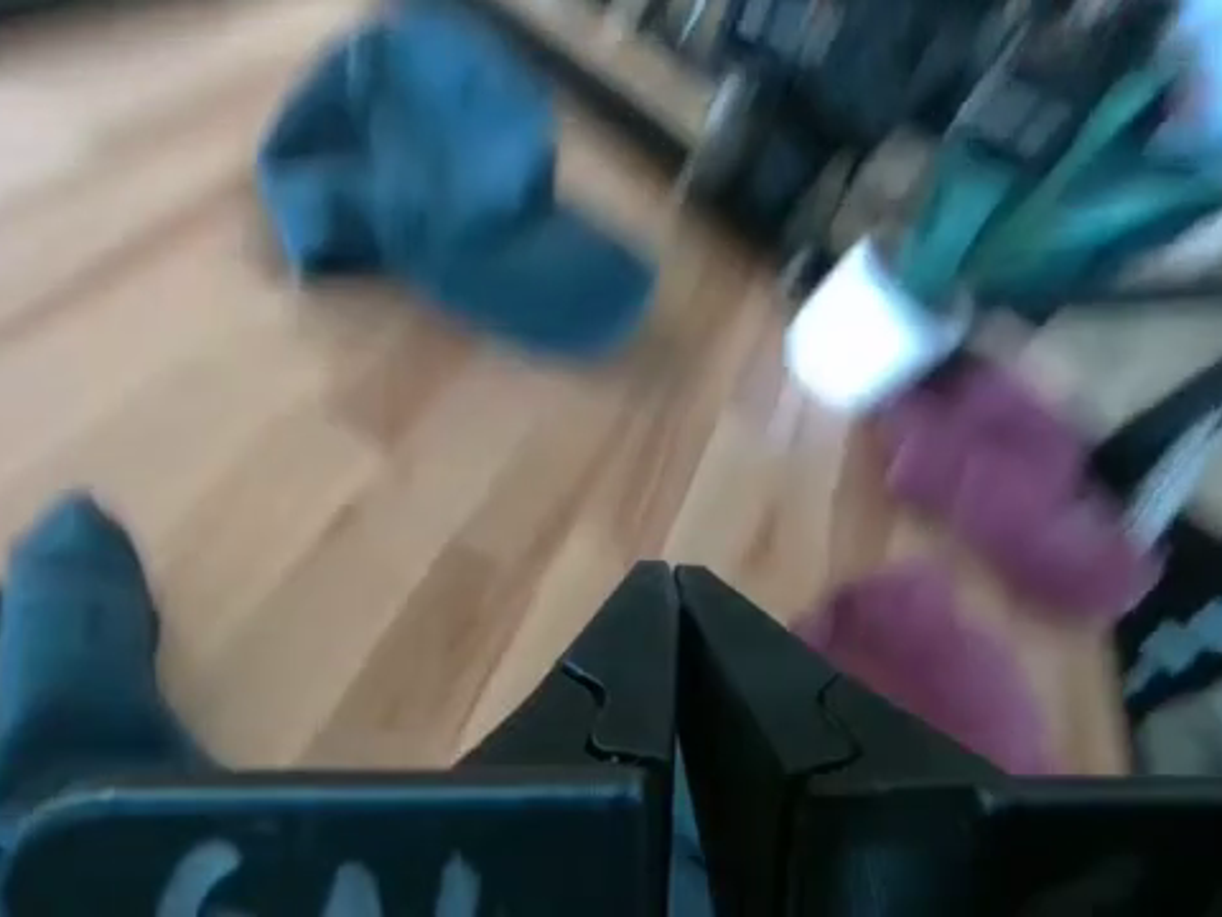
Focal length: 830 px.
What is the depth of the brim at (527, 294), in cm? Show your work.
Real size ≈ 8.1 cm
Endpoints: (499, 337), (579, 217)
Apparent size = √((579 - 499)² + (337 - 217)²) = 144 px
Depth = focal length × real size / apparent size = 830 × 8.1 / 144 = 46.7 cm
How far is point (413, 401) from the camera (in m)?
0.382
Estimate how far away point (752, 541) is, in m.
0.439
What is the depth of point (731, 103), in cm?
62.3
